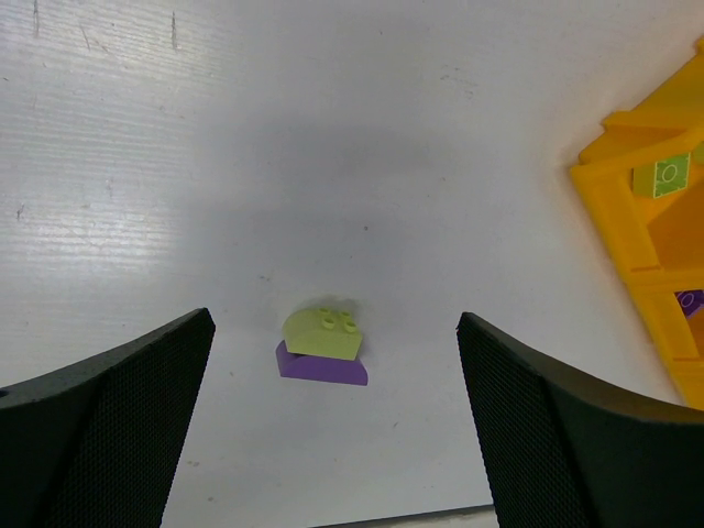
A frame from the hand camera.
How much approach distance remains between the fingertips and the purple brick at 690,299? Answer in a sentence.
For the fingertips to be even with the purple brick at 690,299, the arm must advance 6 in.
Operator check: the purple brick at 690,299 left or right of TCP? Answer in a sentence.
The lateral correction needed for the purple brick at 690,299 is to the right.
